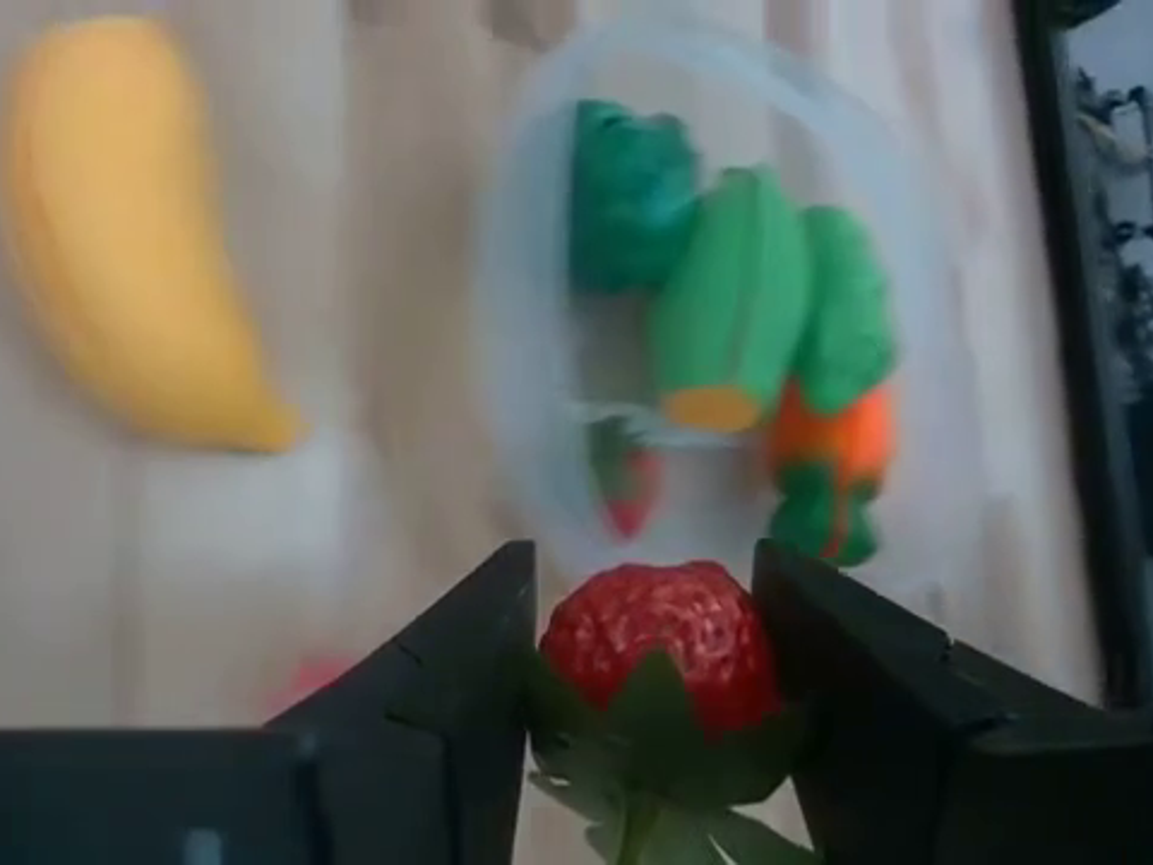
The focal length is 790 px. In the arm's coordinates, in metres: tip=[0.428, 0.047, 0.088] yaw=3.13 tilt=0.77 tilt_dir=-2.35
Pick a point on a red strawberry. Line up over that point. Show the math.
Red strawberry: pixel (656, 637)
Spot straight below the gripper: (649, 570)
Offset right in the picture ≈ -0.013 m
Offset up in the picture ≈ -0.007 m
Picture right, in the arm's axes = (cos(yaw), sin(yaw)) = (cos(3.13), sin(3.13)) = (-1.000, 0.012)
Picture up, in the arm's axes = (-sin(yaw), cos(yaw)) = (-0.012, -1.000)
Move = offset right * picture right + offset up * picture up = -0.013 * (-1.000, 0.012) + (-0.007) * (-0.012, -1.000) = (0.013, 0.007) m
Goal = tip + move = (0.428, 0.047) + (0.013, 0.007) = (0.441, 0.054) m
Length of the move = sqrt(0.013^2 + 0.007^2) = 0.015 m
Lined up before the move (within 0.02 m)? 0.015 < 0.02, so yes
